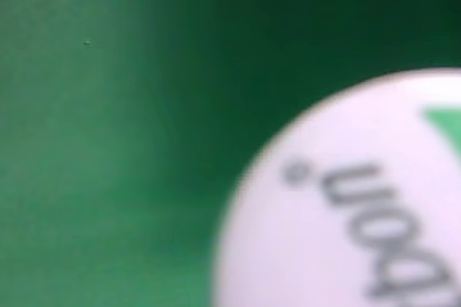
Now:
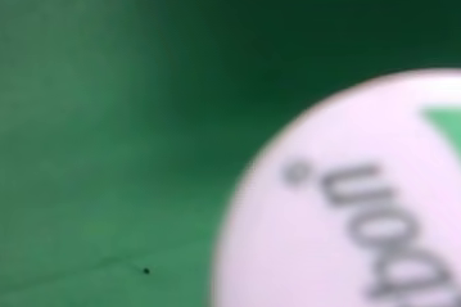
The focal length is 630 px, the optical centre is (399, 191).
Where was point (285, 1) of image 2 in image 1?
[289, 81]
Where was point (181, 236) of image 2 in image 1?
out of view
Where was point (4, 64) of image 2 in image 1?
[15, 134]
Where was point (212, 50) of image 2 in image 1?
[217, 126]
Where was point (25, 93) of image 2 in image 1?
[33, 162]
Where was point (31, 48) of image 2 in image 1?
[42, 119]
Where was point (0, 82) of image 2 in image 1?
[10, 151]
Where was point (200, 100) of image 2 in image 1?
[204, 173]
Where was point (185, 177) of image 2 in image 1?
[185, 248]
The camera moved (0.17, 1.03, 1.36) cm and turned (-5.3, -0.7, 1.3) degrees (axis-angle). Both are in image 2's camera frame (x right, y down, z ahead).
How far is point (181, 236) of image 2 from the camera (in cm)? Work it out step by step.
In image 1: out of view, so can't triangulate
Estimated depth ≈ 36.5 cm
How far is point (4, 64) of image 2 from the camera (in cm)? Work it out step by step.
In image 1: (15, 134)
Lens distortion: too large to triangulate
Estimated depth ≈ 41.1 cm
